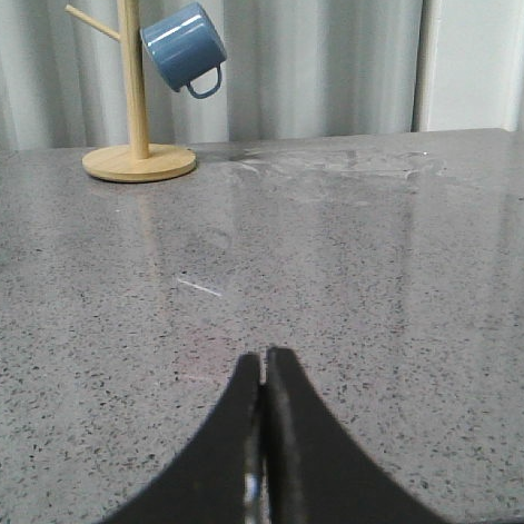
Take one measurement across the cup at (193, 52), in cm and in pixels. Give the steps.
True size ≈ 7.0 cm
Endpoints: (159, 70), (219, 39)
Size in the image = sqrt((219 - 159)^2 + (70 - 39)^2) = 68 px
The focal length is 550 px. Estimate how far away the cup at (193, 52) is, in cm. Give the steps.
Distance from the camera = focal length * true size / size in the image = 550 * 7.0 / 68 = 56.6 cm
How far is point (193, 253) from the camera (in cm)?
41.4
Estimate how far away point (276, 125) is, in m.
0.803
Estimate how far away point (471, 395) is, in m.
0.256
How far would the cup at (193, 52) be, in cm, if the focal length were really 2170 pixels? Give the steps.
Distance from the camera = focal length * true size / size in the image = 2170 * 7.0 / 68 = 223.4 cm
